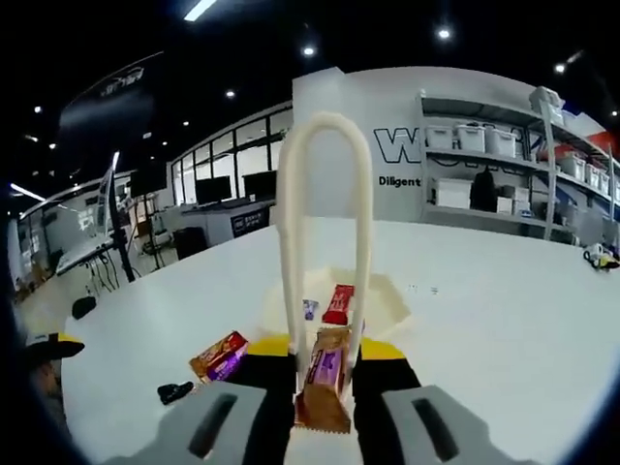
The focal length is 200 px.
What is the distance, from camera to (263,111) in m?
3.175

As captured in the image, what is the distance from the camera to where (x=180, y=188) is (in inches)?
188.37

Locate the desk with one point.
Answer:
(504, 321)

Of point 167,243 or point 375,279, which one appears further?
point 167,243

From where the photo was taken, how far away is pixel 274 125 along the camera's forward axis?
10.442 ft

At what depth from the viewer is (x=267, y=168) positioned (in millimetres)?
3492

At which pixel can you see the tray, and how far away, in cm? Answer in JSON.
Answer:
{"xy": [388, 301], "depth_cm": 29.2}

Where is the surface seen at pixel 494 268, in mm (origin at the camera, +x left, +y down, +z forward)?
(-440, 62, 374)

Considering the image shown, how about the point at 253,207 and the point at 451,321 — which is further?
the point at 253,207

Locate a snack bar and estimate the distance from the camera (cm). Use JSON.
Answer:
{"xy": [325, 379], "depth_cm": 8.7}

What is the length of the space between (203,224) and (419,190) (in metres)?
2.617

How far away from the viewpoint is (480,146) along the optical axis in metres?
1.247

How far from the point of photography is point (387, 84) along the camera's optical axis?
1.885 meters

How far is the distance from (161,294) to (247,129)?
406.8 cm

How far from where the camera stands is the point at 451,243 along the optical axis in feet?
1.865

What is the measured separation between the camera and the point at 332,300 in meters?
0.304

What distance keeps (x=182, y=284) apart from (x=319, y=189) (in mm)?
2367

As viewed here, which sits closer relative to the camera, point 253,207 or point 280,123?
point 253,207

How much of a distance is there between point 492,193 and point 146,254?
5.785 metres

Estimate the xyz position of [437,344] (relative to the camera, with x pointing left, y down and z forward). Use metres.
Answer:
(-0.152, 0.130, 0.210)
